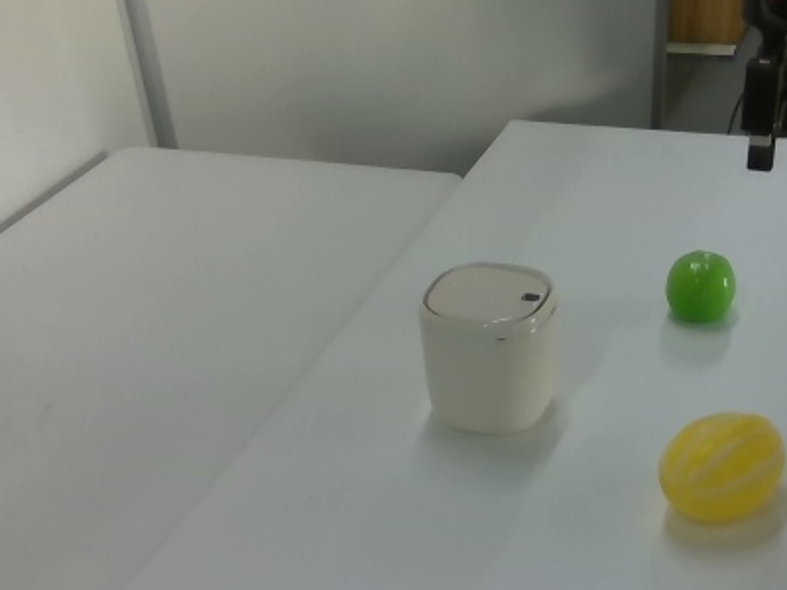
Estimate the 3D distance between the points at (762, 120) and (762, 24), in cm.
7.6
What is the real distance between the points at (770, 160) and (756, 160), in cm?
1.2
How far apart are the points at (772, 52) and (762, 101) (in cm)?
4.3
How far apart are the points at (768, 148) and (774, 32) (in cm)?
9.6
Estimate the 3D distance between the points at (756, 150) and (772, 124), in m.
0.04
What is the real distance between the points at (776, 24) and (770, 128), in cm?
8.1
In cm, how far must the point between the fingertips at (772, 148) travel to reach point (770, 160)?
4.6
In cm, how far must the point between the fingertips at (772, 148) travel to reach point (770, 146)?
5.0
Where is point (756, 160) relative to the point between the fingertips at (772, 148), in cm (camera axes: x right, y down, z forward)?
-2.4, 2.0, -3.9
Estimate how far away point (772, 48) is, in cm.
98.0
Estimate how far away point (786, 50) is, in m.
0.98
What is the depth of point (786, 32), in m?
0.97
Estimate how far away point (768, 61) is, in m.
0.97
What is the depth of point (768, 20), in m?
0.97
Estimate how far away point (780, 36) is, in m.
0.97
